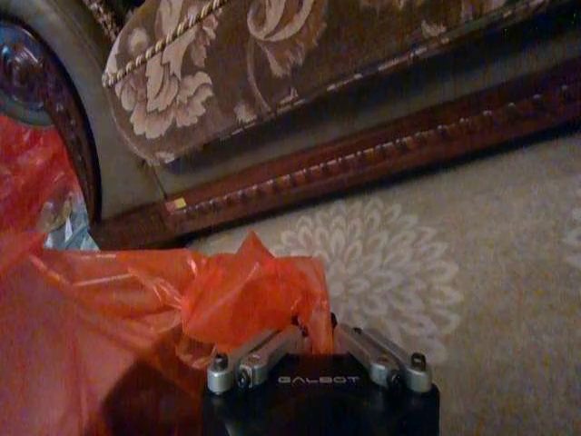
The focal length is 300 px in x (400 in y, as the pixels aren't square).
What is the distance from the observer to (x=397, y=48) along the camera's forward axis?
44.0 cm

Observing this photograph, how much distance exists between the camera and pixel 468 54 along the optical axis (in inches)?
20.48

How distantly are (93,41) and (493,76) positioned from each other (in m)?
0.78

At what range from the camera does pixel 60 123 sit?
66.0 cm

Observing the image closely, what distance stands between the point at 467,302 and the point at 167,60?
0.59 metres

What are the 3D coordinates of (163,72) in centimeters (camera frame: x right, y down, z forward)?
(-22.7, -20.1, 51.7)

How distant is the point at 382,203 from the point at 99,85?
2.136 feet

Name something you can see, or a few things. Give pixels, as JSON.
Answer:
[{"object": "bag", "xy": [244, 290]}]

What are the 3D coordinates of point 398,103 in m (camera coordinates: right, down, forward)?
(0.206, -0.178, 0.576)

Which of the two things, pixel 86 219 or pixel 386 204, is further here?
pixel 86 219

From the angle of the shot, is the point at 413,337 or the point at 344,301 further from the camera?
the point at 344,301

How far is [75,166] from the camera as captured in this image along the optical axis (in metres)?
0.71

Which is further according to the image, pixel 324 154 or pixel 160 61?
pixel 324 154

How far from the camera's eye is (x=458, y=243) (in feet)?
1.83

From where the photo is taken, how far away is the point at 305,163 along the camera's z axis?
65.2 centimetres

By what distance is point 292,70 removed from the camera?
1.574 feet

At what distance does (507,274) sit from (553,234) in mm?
101

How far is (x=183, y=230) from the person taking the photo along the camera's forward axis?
2.558ft
